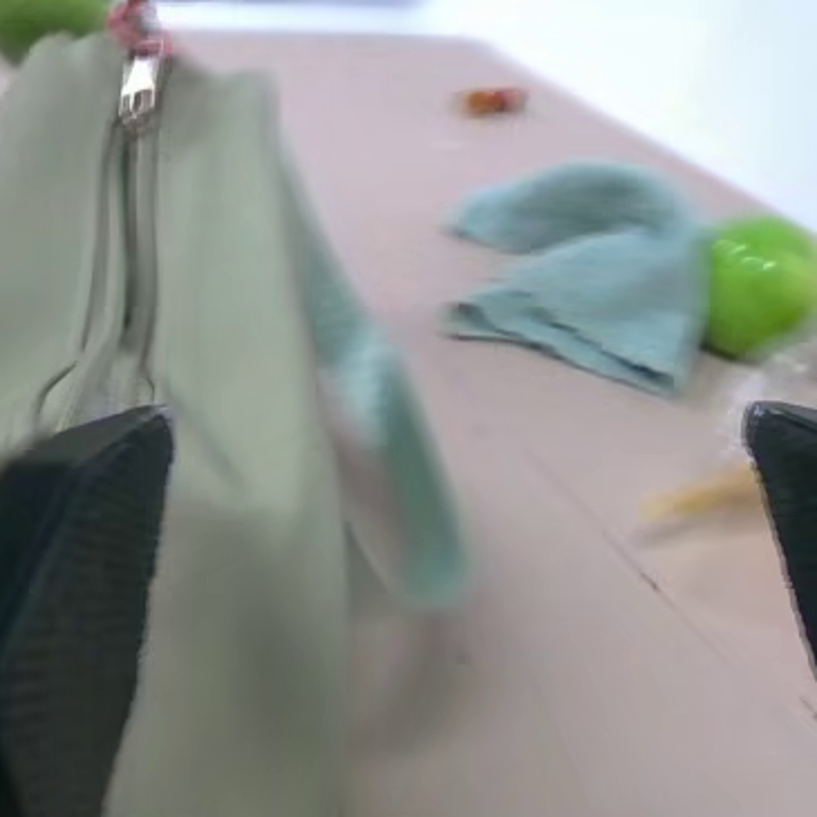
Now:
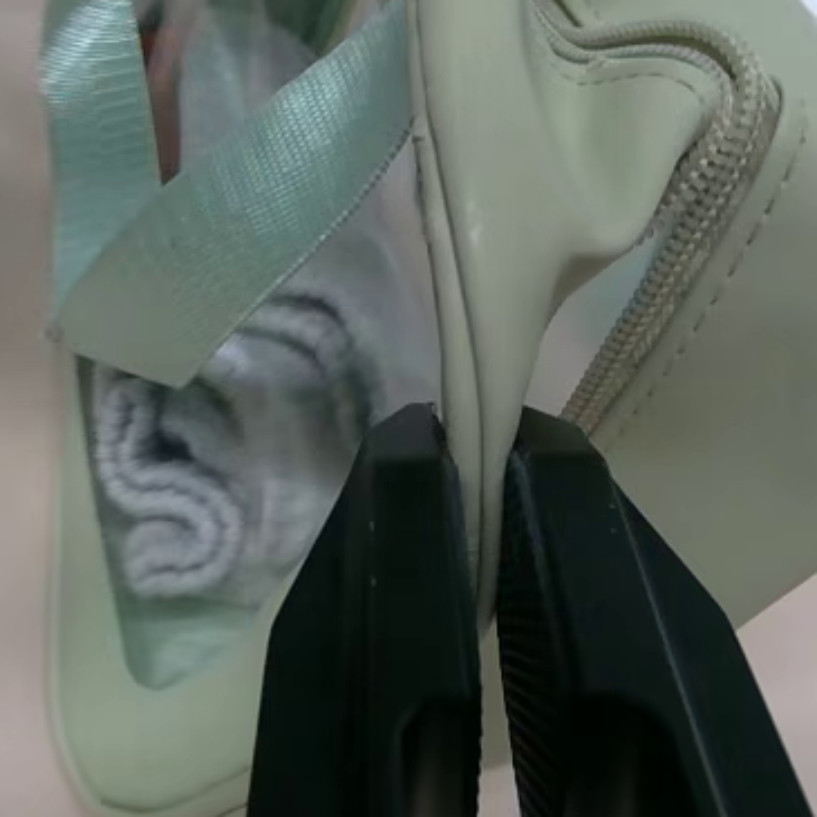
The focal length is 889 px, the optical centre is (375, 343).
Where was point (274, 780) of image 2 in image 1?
on the gripper
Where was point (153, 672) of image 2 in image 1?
out of view
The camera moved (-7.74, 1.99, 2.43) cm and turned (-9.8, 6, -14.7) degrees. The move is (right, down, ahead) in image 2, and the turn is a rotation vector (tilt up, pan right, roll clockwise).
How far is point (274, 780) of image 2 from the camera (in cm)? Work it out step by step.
In image 1: it moves with the camera, so can't triangulate
Estimated depth ~ 5.9 cm
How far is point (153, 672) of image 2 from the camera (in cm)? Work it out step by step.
In image 1: out of view, so can't triangulate
Estimated depth ~ 15.3 cm
